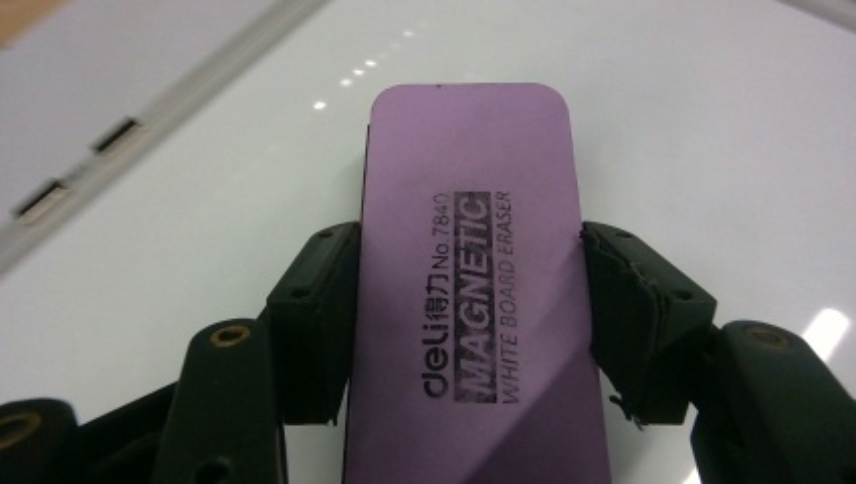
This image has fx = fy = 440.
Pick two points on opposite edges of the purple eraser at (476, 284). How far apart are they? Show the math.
True size ≈ 4.5 cm
Opposite edges: (360, 284), (586, 284)
Apparent size = 586 − 360 = 226 px
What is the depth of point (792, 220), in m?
0.12
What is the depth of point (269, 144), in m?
0.15
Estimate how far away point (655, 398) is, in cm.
6.9
